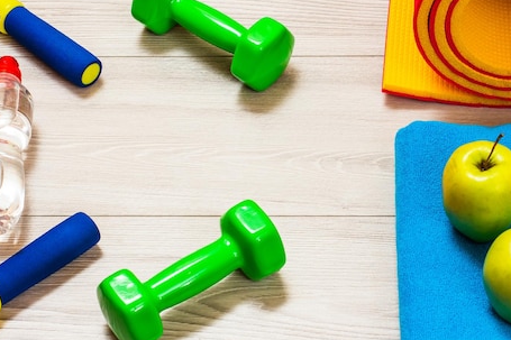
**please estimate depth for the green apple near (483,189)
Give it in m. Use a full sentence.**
From where the picture was taken, the green apple near (483,189) is about 1.324 meters away.

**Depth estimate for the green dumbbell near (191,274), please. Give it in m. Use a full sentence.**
From where the picture was taken, the green dumbbell near (191,274) is about 1.340 meters away.

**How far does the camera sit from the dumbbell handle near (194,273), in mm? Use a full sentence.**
The dumbbell handle near (194,273) is at a depth of 1340 millimeters.

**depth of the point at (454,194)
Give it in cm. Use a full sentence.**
The depth of the point at (454,194) is 134.6 centimeters.

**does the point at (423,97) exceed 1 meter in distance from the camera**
Yes

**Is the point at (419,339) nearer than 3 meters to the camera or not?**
Yes

